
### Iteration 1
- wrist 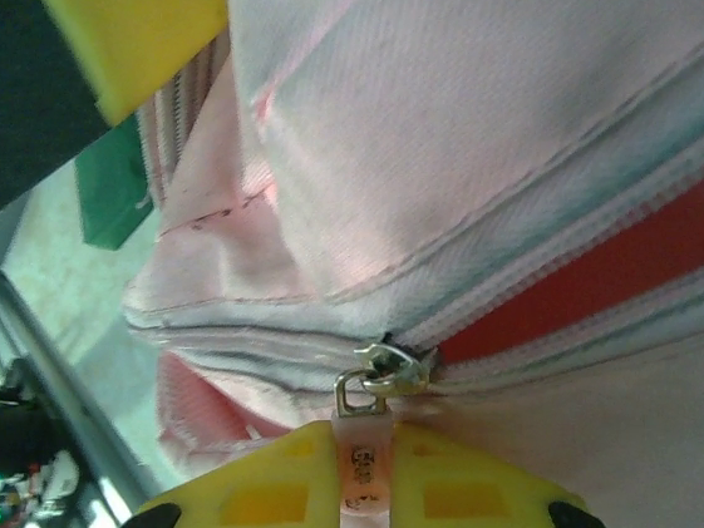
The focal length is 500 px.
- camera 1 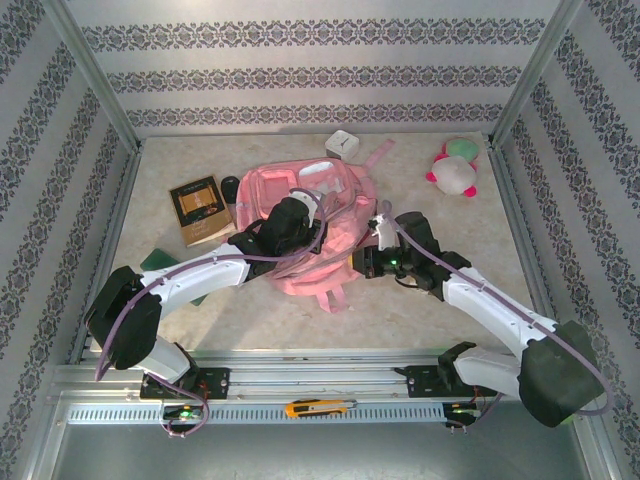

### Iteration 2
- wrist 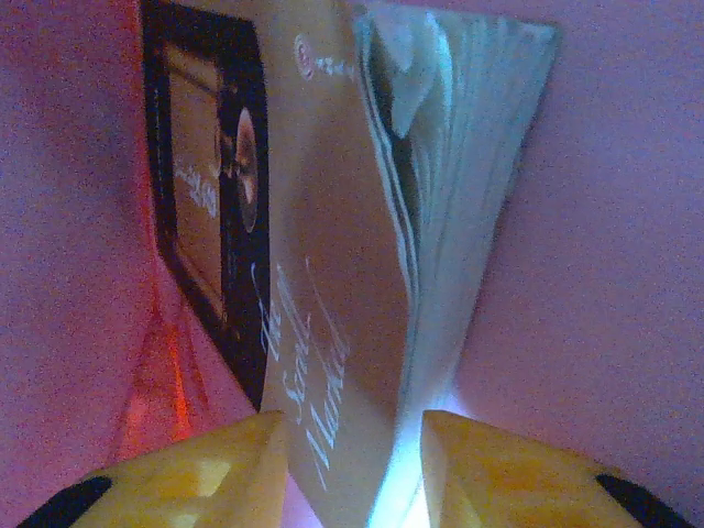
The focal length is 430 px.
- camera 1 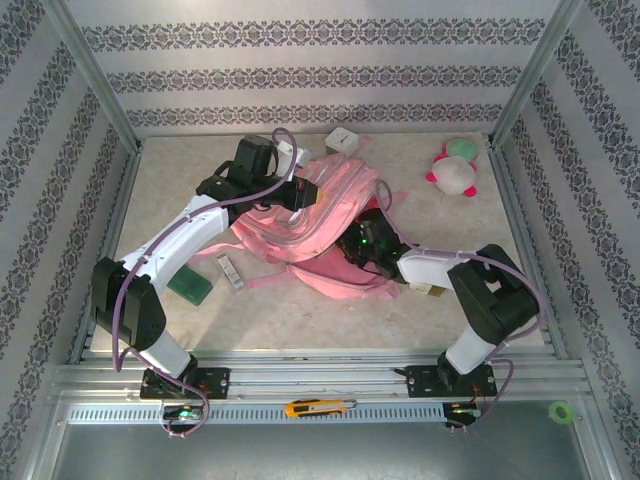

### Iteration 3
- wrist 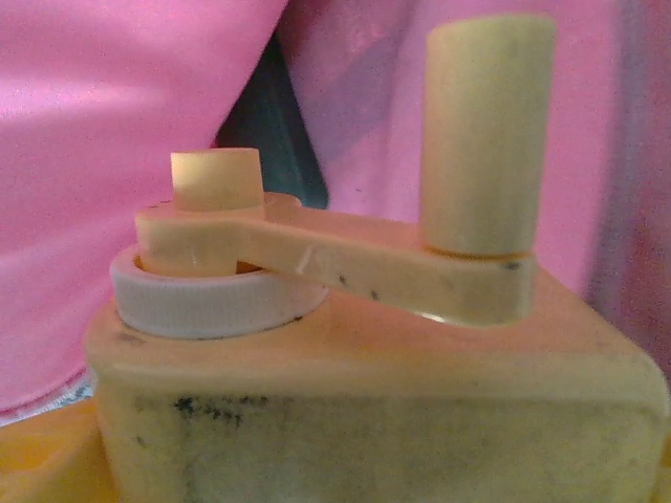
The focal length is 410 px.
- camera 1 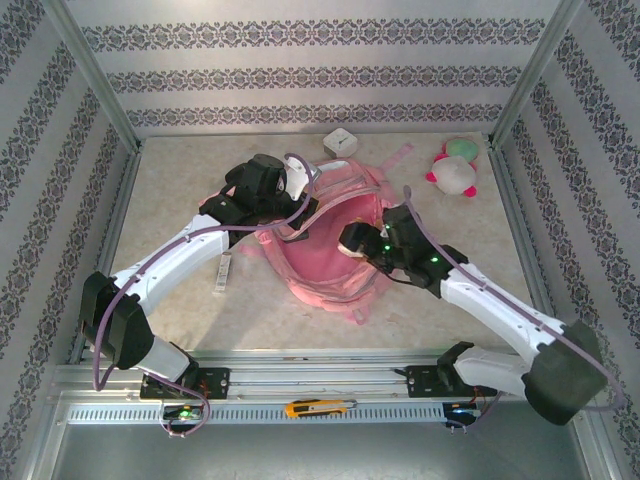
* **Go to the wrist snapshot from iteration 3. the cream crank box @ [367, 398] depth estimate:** 55 mm
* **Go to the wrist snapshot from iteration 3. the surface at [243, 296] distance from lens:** 62 mm
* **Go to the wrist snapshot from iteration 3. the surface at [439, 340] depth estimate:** 61 mm
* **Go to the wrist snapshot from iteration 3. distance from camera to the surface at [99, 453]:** 66 mm
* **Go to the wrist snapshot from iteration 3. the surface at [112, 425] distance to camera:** 61 mm
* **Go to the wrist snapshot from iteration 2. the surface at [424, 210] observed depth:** 67 mm
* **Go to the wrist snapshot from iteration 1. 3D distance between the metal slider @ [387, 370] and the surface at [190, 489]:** 37 mm
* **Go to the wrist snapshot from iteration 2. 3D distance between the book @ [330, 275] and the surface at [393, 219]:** 24 mm
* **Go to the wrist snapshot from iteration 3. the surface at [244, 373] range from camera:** 57 mm
